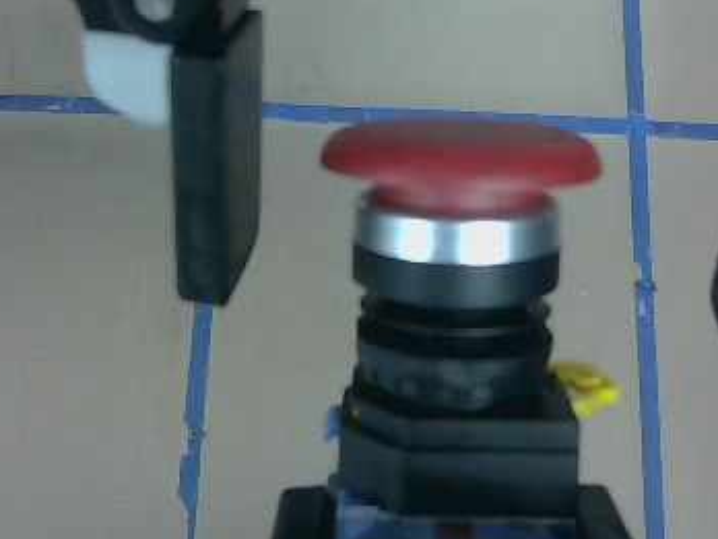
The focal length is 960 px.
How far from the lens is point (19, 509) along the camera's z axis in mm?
495

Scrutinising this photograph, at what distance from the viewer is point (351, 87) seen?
54.5cm

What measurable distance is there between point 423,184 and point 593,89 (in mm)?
456

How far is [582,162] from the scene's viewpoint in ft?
0.405

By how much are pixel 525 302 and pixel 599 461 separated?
1.325 feet

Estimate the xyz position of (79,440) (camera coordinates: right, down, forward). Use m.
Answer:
(-0.144, 0.088, 0.502)

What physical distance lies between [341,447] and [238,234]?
0.041m

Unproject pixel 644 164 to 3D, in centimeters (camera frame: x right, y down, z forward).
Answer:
(16.2, -6.0, 53.9)

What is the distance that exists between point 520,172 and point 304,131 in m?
0.428

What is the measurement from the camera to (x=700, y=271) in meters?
0.527

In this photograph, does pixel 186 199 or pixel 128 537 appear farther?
pixel 128 537

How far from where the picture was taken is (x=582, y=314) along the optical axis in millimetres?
521

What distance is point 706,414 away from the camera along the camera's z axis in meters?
0.512

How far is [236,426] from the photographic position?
1.656 feet

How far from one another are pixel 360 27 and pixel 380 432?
1.479ft

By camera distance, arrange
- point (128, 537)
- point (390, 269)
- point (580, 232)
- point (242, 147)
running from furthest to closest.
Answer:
point (580, 232) > point (128, 537) > point (242, 147) > point (390, 269)

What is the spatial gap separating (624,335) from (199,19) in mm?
434

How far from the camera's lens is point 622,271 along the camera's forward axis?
0.526 m

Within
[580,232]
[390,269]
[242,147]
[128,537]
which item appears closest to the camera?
[390,269]

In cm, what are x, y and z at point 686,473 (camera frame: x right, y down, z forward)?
(17.0, 10.6, 50.5)

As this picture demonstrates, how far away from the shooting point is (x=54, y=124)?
0.536m

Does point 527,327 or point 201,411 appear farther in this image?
point 201,411
